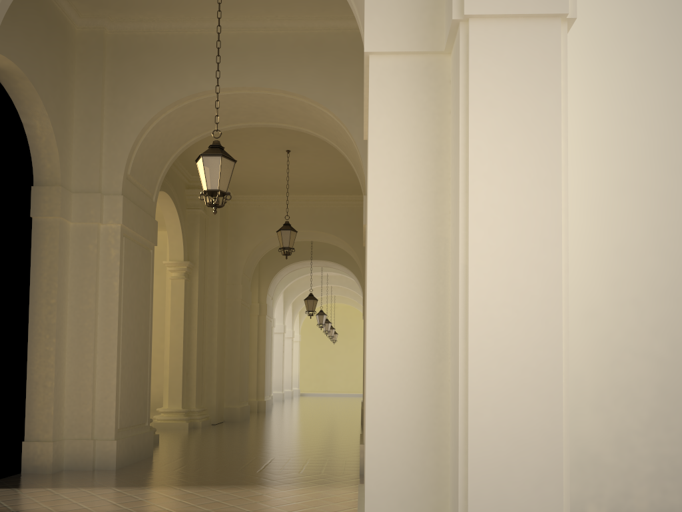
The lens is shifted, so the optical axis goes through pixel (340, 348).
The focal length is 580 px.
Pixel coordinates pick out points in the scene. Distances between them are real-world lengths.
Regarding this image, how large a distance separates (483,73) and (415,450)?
238cm

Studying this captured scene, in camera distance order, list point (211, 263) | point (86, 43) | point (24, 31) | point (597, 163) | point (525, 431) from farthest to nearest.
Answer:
1. point (211, 263)
2. point (86, 43)
3. point (24, 31)
4. point (597, 163)
5. point (525, 431)

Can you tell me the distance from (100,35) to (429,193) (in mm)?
7230

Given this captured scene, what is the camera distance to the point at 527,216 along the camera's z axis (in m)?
3.47

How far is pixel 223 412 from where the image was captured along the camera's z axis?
1685 cm

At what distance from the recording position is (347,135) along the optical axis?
8.78m

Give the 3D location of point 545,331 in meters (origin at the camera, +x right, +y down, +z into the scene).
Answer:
(1.21, -0.11, 3.44)

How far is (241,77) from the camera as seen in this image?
8.61 meters

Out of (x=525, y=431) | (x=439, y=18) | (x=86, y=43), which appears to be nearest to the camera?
(x=525, y=431)

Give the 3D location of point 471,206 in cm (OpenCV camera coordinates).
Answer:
(78, -85, 349)

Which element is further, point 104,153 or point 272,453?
point 272,453

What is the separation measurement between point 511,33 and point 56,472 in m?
7.69

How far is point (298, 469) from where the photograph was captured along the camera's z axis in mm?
8593

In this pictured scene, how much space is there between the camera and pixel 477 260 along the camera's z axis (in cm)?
347

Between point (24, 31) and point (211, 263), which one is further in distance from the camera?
point (211, 263)

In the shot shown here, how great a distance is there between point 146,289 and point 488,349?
7.47 metres

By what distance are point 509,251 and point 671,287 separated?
102 inches

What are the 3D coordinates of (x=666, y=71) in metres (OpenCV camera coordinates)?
(2.95, -2.51, 5.28)

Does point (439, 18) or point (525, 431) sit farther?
point (439, 18)

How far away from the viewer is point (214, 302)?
16.1m

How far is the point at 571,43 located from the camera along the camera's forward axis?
5323mm

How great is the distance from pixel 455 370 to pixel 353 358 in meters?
39.9

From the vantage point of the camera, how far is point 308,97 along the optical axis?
8.57 meters
